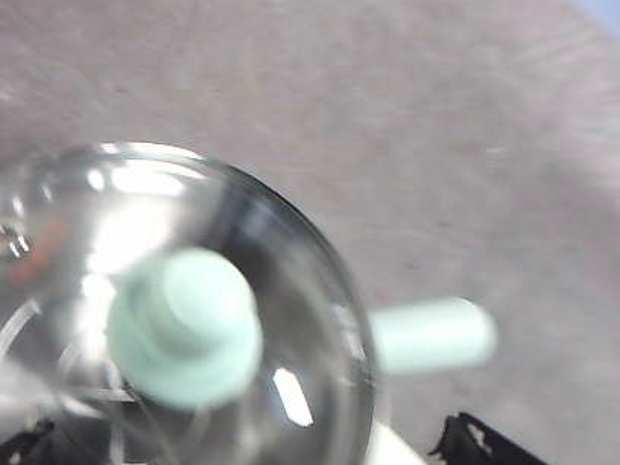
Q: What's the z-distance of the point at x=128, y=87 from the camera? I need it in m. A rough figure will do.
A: 0.45 m
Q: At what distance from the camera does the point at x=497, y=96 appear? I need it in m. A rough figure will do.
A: 0.62 m
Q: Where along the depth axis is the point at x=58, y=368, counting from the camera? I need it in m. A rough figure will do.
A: 0.25 m
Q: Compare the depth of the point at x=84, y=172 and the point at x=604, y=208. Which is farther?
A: The point at x=604, y=208
